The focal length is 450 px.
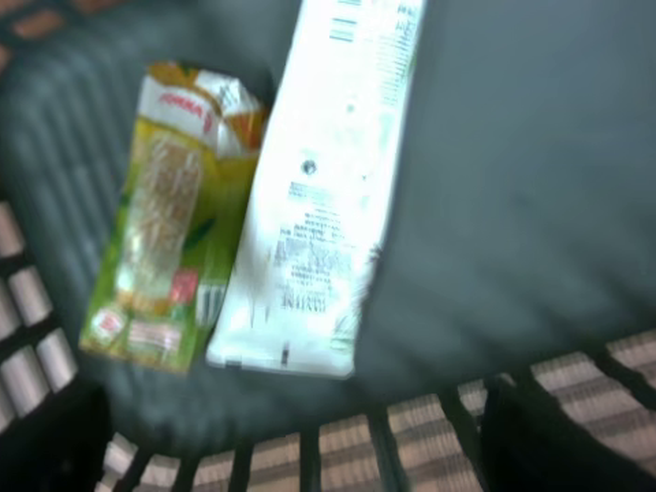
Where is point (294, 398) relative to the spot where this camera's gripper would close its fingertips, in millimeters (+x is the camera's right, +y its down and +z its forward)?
(-9, 48, 142)

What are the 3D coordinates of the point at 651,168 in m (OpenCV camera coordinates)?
(0.154, -0.037, 0.226)

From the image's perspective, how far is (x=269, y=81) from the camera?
8.59 inches

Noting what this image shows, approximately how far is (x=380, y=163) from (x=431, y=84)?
0.06 meters

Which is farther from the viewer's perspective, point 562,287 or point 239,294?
point 562,287

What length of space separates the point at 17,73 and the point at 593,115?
28.1 cm

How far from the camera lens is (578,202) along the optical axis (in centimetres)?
22.8

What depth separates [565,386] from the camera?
20.7 cm

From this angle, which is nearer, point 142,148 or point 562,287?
point 142,148

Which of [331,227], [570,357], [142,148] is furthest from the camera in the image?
[570,357]

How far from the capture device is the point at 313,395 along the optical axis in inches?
9.30

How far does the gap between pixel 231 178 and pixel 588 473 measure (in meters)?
0.17

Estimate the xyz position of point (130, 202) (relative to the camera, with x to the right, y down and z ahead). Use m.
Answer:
(-0.083, -0.018, 0.181)

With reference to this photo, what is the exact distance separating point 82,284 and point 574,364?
25.0cm

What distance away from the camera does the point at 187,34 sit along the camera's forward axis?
0.21 meters

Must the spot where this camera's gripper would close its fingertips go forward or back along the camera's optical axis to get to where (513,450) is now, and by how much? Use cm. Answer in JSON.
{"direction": "back", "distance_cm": 2.0}

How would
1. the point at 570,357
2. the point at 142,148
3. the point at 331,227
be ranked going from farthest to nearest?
the point at 570,357, the point at 331,227, the point at 142,148

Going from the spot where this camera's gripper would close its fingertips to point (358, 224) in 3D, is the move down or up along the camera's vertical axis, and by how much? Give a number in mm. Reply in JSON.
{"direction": "up", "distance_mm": 43}

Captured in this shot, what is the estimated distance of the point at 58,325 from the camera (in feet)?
0.71

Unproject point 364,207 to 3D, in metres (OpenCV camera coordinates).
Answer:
(0.015, -0.017, 0.199)

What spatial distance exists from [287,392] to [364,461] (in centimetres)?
5.7

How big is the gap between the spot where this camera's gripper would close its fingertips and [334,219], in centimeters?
11.5

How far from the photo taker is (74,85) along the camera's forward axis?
0.21 m

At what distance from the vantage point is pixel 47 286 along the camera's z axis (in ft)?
0.71

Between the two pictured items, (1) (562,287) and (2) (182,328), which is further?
(1) (562,287)

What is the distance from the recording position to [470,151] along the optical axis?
0.741 feet

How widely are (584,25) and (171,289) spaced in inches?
8.86
